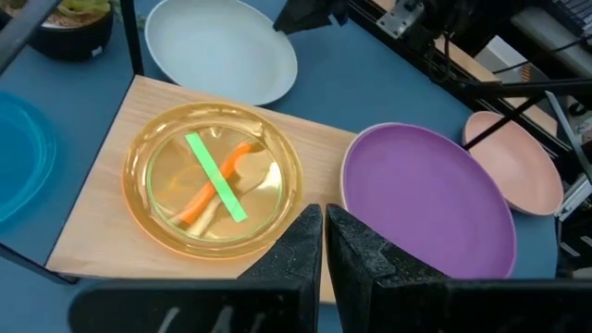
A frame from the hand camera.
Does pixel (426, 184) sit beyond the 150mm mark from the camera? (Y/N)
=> Y
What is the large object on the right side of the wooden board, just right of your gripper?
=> It is a purple plate.
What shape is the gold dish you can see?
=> Round, like a disc.
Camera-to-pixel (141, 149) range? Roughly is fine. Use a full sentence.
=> Pixel (141, 149) is at a depth of 262mm.
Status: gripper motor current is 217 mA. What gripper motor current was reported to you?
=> 217 mA.
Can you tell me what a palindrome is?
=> A palindrome is a word or phrase that reads the same forwards and backwards.
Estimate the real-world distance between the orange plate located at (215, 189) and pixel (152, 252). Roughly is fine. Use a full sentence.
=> The straight-line distance between the orange plate located at (215, 189) and pixel (152, 252) is 73mm.
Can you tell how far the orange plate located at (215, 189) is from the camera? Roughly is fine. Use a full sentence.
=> The estimated depth of the orange plate located at (215, 189) from the camera is 277mm.
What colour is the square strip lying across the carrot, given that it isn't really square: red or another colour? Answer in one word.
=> Green.
